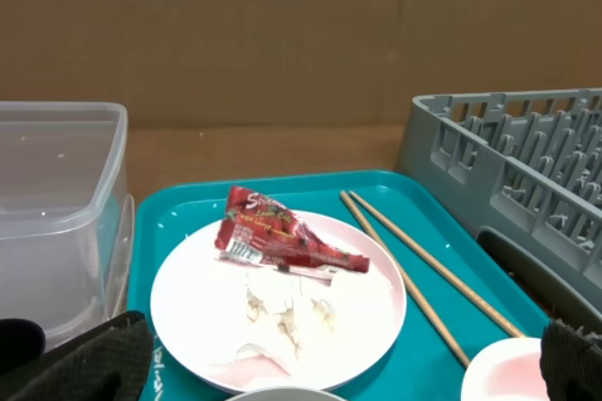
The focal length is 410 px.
how far is the hand from the plate at [197, 314] at the finger tips
a) 33.4 inches b) 17.0 inches c) 8.7 inches
c
